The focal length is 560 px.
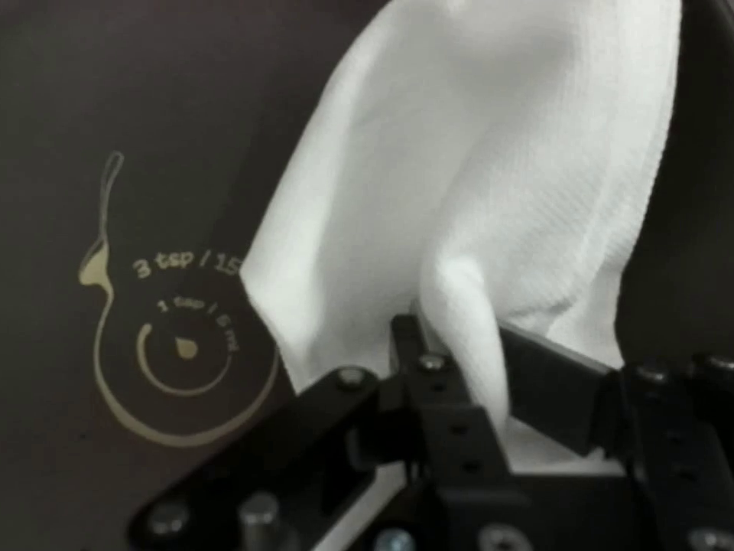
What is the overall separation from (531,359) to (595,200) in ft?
0.139

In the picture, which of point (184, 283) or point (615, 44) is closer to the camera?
point (615, 44)

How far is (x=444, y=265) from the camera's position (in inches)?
5.49

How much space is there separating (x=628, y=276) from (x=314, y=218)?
0.305ft

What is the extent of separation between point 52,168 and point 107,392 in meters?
0.072

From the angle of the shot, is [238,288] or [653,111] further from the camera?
[238,288]

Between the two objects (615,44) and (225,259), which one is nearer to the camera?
(615,44)

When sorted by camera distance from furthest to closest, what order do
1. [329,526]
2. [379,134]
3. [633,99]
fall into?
[379,134] → [633,99] → [329,526]

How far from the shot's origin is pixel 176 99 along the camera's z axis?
173 millimetres

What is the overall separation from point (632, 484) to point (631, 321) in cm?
8.9

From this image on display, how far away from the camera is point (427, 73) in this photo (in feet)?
0.486

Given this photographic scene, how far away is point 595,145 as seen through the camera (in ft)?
0.439

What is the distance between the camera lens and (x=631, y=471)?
0.091m

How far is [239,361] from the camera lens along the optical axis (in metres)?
0.174

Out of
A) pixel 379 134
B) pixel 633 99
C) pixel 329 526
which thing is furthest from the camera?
pixel 379 134

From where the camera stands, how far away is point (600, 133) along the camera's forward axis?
133mm

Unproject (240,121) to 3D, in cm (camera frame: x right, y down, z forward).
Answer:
(-3.9, -4.8, 17.4)

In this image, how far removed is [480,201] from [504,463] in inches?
2.72

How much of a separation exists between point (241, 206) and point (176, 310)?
1.51 inches

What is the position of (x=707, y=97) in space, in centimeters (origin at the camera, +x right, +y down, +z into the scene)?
(8.1, -4.2, 13.6)

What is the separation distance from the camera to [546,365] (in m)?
0.127

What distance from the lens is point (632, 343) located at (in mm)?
166

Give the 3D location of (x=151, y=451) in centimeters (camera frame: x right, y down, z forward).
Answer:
(-6.7, 5.5, 17.3)
